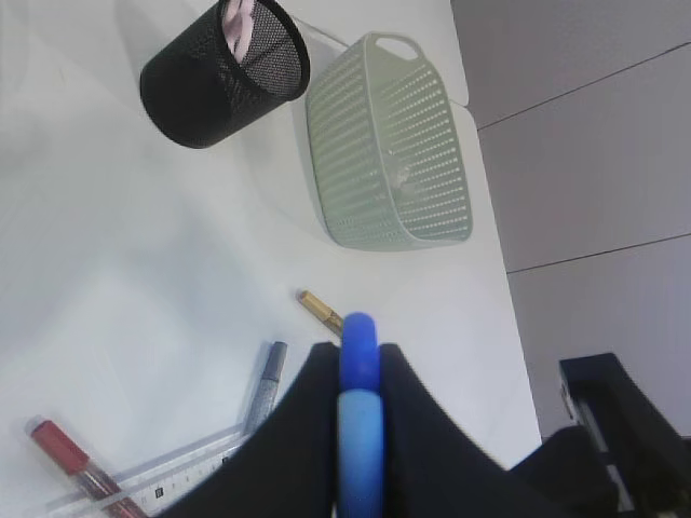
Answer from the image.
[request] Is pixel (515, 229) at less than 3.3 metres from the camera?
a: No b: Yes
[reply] b
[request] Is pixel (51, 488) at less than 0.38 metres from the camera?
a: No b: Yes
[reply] b
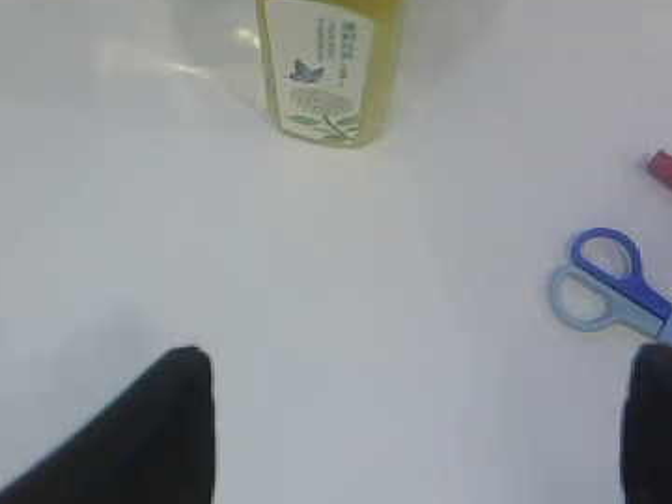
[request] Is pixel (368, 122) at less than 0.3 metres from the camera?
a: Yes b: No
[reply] b
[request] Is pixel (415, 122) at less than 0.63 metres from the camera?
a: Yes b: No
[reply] a
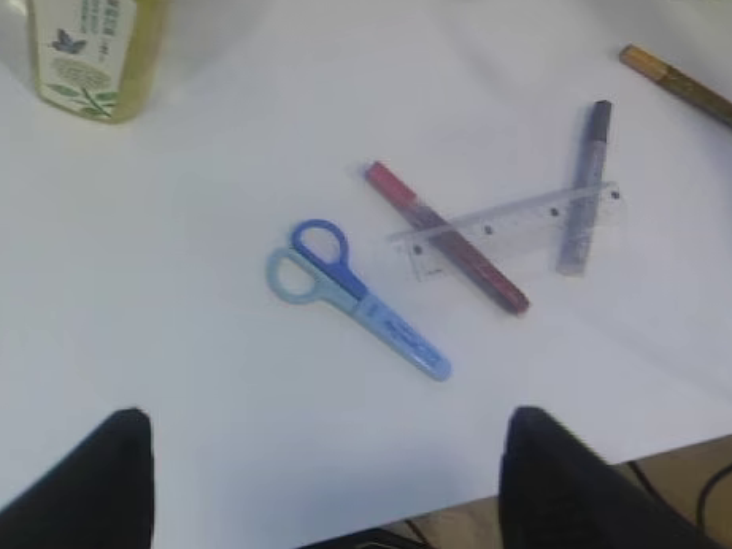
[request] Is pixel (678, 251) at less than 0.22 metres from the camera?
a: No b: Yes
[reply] a
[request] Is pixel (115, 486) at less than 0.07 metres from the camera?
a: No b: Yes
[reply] a
